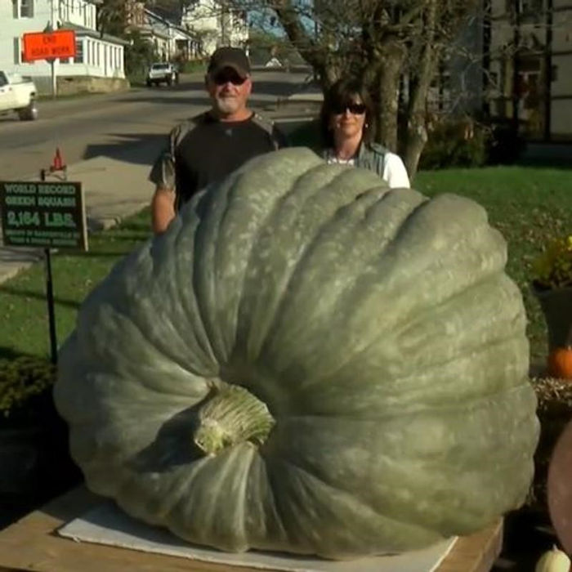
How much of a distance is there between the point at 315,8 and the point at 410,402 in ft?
20.3

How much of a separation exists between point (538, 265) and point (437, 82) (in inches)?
300

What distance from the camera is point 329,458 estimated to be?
3051mm

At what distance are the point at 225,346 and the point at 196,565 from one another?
0.56 m

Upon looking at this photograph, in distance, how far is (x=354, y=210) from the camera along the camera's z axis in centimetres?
330

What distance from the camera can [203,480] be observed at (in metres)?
3.14

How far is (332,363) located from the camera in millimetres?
3070

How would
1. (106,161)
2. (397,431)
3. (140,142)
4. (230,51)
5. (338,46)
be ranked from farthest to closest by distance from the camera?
(140,142)
(106,161)
(338,46)
(230,51)
(397,431)

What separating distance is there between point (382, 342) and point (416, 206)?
460 mm

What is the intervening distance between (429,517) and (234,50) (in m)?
2.25

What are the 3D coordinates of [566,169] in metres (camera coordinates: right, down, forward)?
(4.35, -1.81, 19.67)

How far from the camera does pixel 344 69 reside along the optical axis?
9133 mm

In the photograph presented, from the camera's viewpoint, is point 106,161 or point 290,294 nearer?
point 290,294

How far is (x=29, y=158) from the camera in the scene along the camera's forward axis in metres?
27.2

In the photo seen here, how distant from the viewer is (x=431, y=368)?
3.14 m

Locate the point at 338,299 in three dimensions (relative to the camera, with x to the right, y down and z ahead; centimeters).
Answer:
(13, 3, 311)

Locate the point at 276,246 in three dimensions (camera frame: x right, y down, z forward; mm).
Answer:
(-24, -100, 3193)

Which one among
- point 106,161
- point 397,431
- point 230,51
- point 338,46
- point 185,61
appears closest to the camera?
point 397,431

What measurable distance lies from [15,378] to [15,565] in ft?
5.58

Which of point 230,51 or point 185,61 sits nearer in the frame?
point 230,51

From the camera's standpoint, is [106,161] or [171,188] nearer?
[171,188]

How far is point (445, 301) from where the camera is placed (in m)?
3.22

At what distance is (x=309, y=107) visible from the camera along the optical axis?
27422mm
